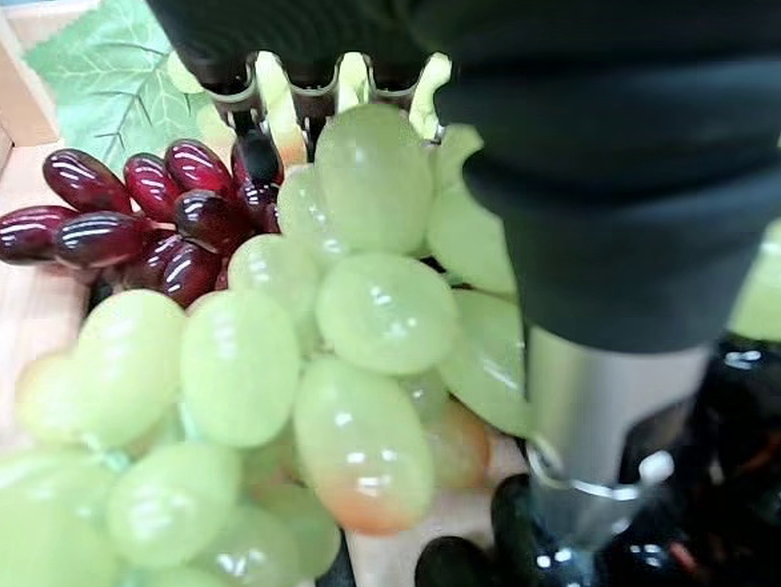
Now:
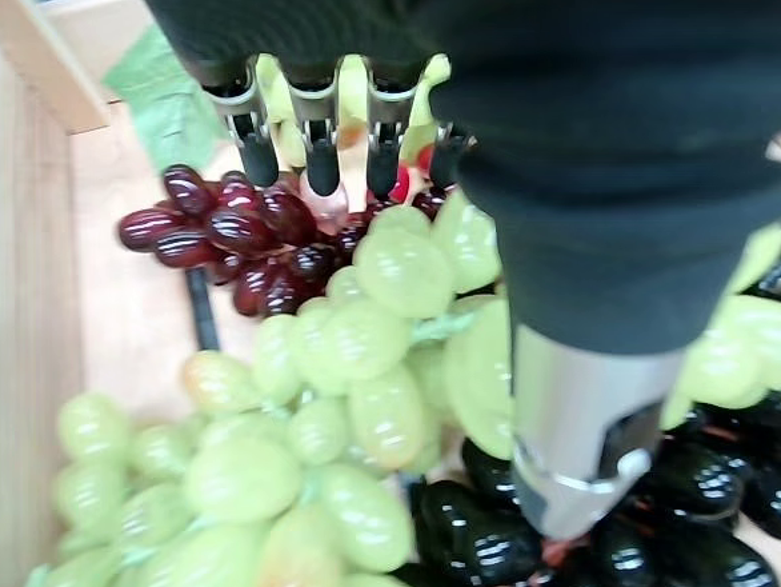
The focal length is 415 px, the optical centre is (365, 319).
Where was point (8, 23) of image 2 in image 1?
out of view
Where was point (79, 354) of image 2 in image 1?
out of view
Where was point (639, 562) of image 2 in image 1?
out of view
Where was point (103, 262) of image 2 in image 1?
out of view
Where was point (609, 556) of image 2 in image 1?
out of view
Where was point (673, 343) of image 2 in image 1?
on the gripper
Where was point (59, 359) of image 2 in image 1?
out of view
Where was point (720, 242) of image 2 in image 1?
on the gripper
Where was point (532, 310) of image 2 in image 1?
on the gripper
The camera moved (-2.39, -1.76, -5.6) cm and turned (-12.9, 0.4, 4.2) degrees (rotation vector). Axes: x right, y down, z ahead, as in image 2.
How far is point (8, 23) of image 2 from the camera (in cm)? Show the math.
Match in image 1: out of view, so can't triangulate
Depth ~ 21.0 cm
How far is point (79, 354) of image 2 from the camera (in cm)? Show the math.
Match in image 1: out of view, so can't triangulate
Depth ~ 20.6 cm
